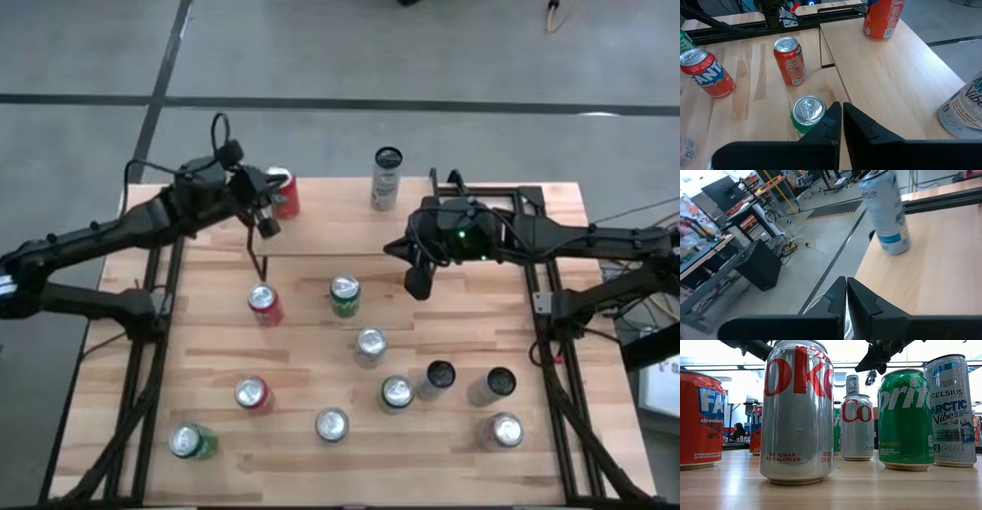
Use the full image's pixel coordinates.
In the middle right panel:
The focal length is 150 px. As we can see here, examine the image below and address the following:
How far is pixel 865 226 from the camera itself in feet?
7.506

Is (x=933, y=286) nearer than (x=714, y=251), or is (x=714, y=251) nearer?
(x=933, y=286)

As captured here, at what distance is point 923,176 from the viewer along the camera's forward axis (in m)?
2.581

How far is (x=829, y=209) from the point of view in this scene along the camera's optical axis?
3.404 metres

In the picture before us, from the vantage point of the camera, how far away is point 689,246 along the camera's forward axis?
86.37 inches

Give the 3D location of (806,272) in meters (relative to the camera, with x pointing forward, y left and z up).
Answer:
(2.148, 0.359, -0.222)

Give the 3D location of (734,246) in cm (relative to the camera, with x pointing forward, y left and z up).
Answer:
(240.1, 154.1, 15.3)

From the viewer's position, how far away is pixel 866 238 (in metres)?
2.073

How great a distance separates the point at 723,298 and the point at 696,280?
1.848 ft

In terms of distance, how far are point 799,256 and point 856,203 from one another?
153.5 centimetres

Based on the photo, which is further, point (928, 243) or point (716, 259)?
point (716, 259)

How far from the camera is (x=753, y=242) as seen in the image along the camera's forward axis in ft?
7.644

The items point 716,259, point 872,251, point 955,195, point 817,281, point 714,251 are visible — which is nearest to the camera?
point 872,251

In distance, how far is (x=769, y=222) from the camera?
3.137m

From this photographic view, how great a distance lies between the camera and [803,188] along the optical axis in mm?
4929

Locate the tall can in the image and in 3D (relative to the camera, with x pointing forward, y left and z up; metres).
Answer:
(886,212), at (0.243, -0.087, 0.070)

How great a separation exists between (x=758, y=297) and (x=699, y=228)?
5.240ft

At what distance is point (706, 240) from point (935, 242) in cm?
319.0
